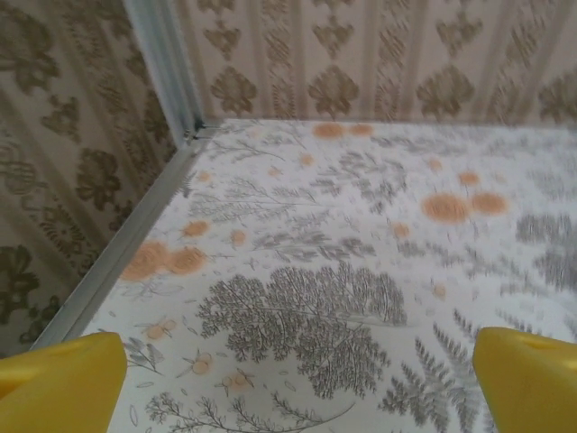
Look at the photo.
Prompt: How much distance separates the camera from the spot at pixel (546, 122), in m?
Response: 0.44 m

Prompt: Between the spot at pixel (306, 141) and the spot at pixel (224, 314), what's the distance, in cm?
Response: 25 cm

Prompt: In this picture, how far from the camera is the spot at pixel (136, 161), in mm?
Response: 446 mm

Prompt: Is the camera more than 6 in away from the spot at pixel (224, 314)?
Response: yes

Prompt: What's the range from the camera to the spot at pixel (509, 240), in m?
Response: 0.29 m

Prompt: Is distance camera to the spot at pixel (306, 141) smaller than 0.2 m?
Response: no

